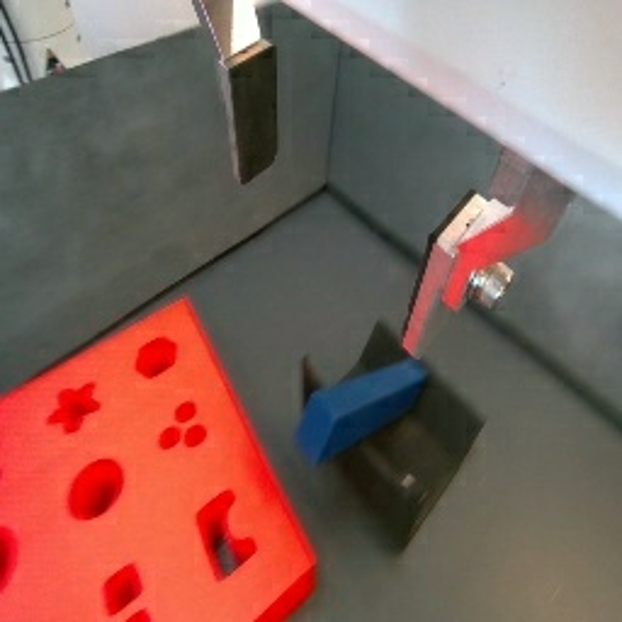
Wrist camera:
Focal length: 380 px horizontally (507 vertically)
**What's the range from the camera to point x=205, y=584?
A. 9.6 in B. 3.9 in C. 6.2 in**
A. 9.6 in

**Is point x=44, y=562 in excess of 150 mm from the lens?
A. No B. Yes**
B. Yes

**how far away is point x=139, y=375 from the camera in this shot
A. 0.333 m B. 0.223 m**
A. 0.333 m

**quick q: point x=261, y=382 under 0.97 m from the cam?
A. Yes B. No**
A. Yes

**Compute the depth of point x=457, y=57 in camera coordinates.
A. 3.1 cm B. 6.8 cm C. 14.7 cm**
B. 6.8 cm

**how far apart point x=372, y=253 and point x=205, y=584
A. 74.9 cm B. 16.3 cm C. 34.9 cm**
C. 34.9 cm

